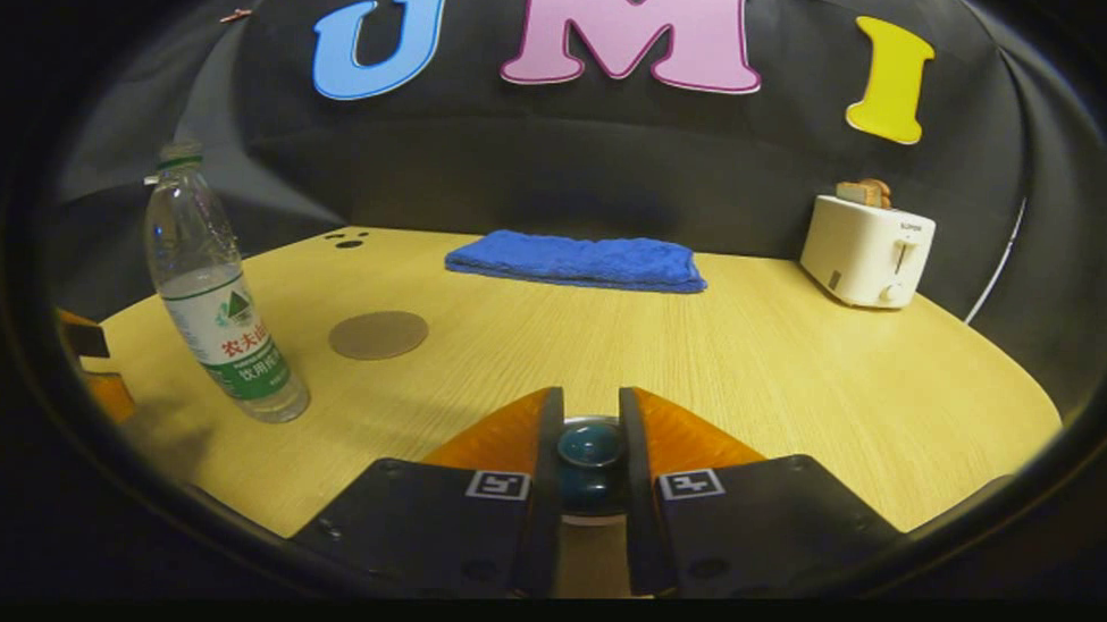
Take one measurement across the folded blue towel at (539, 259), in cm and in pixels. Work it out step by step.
True size ~ 36.2 cm
Endpoints: (448, 254), (696, 268)
Apparent size = sqrt((696 - 448)**2 + (268 - 254)**2) = 248 px
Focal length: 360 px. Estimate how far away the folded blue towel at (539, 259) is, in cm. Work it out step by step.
Depth = focal length * true size / apparent size = 360 * 36.2 / 248 = 52.5 cm
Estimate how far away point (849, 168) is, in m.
0.48
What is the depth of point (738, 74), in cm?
44.5
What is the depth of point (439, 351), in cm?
29.4
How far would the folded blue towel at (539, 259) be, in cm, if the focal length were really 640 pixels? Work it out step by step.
Depth = focal length * true size / apparent size = 640 * 36.2 / 248 = 93.4 cm
